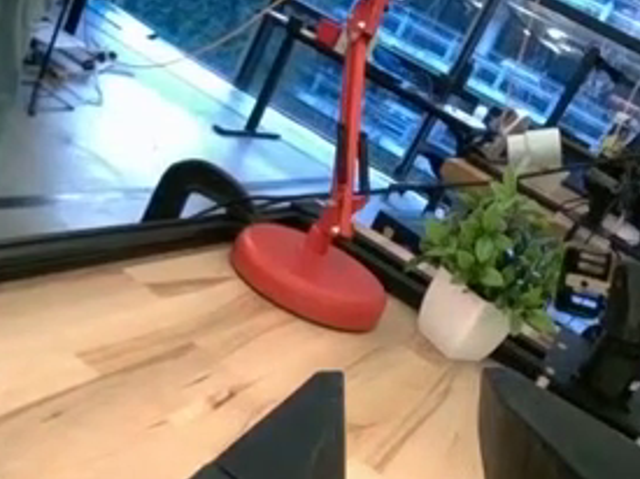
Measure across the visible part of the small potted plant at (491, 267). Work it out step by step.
Actual size ≈ 15.6 cm
Edge pixels: (491, 184), (491, 352)
Size in pixels = 352 - 184 = 168 px
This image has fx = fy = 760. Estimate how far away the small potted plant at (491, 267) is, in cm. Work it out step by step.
Distance = focal length × actual size / size in pixels = 760 × 15.6 / 168 = 70.6 cm
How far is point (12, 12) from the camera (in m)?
2.024
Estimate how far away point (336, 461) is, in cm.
8.4
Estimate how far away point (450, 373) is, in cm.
68.0
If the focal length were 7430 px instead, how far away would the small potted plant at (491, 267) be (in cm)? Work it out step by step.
Distance = focal length × actual size / size in pixels = 7430 × 15.6 / 168 = 689.9 cm
